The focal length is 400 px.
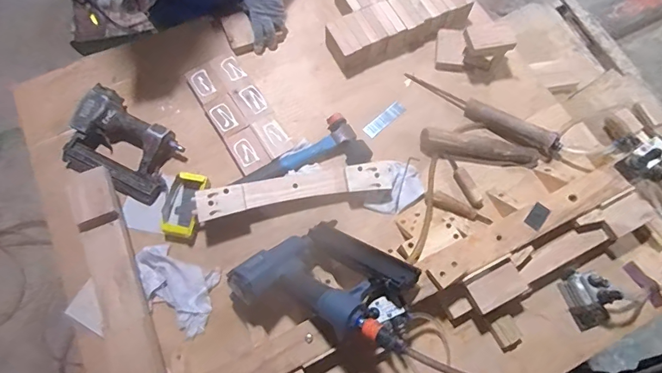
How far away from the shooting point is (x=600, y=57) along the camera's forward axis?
1.81m

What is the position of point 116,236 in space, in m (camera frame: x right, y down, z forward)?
(-0.385, 0.089, 0.719)

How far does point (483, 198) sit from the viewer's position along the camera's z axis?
0.81m

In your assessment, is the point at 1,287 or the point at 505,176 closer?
the point at 505,176

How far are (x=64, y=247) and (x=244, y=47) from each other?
1209 millimetres

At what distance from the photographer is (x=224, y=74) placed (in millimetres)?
898

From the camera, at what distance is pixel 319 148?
0.83 m

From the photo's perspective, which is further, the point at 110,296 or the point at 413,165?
the point at 413,165

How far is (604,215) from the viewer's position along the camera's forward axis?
73.8cm

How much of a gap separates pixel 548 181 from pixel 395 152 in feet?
1.05

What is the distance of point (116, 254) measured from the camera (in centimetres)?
70.2

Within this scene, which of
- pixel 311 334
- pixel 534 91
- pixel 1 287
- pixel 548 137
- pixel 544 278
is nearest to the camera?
pixel 311 334

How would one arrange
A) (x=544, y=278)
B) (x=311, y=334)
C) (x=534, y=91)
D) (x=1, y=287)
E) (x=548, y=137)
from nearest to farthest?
(x=311, y=334) < (x=544, y=278) < (x=548, y=137) < (x=534, y=91) < (x=1, y=287)

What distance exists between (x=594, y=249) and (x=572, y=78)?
1.16m

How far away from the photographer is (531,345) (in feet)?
2.36

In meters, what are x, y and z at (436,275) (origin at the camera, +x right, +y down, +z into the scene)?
(0.176, 0.148, 0.670)

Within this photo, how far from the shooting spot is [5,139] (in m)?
1.85

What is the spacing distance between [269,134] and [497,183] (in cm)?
48.7

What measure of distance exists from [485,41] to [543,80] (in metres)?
0.89

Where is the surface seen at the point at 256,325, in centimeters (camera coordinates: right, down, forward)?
(-12.9, 24.1, 69.6)

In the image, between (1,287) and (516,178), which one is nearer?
(516,178)

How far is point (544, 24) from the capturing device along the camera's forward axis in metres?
1.74

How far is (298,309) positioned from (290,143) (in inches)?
13.13
